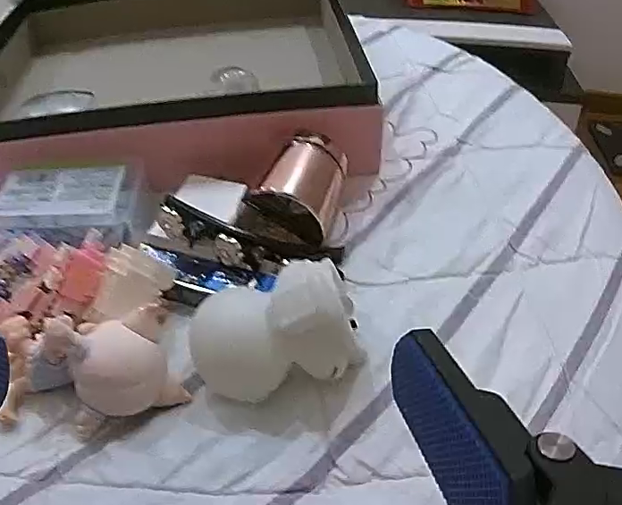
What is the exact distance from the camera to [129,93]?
38.7 cm

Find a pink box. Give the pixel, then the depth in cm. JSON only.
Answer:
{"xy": [155, 150], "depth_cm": 29.4}

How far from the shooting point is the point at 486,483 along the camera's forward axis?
3.11 inches

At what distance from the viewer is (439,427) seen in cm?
9.7

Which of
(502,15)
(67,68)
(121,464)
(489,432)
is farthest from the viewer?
(502,15)

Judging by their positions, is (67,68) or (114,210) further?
(67,68)

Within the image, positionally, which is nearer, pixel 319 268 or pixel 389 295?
pixel 319 268

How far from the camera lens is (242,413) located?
8.60 inches

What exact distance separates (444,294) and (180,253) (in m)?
0.130

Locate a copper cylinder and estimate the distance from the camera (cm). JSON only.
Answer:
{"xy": [302, 181], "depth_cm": 26.5}

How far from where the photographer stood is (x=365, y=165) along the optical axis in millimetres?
319

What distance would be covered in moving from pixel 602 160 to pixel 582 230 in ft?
4.518

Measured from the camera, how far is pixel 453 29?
1.153m

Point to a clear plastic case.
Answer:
[65,195]

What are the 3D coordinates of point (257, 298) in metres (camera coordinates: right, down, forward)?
(-0.021, 0.018, 0.219)

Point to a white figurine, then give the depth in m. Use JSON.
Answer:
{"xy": [271, 333], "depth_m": 0.207}

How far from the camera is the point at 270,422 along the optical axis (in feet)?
0.709

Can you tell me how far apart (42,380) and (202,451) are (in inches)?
2.92

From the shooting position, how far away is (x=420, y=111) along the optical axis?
1.196 ft

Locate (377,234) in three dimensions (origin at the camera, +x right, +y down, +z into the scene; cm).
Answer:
(3.5, -0.9, 28.9)

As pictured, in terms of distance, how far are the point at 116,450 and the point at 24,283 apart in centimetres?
9.0
